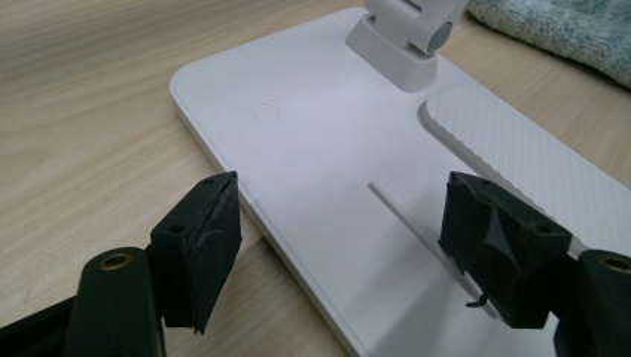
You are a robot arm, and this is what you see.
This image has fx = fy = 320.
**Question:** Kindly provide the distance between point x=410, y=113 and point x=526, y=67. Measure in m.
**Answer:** 0.115 m

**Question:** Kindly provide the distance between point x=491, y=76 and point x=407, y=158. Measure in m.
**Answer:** 0.107 m

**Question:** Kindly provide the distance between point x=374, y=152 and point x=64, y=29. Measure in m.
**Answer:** 0.170 m

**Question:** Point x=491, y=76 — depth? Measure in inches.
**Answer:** 7.4 in

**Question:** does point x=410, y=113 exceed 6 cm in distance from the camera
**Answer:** Yes

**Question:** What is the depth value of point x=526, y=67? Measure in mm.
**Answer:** 197 mm

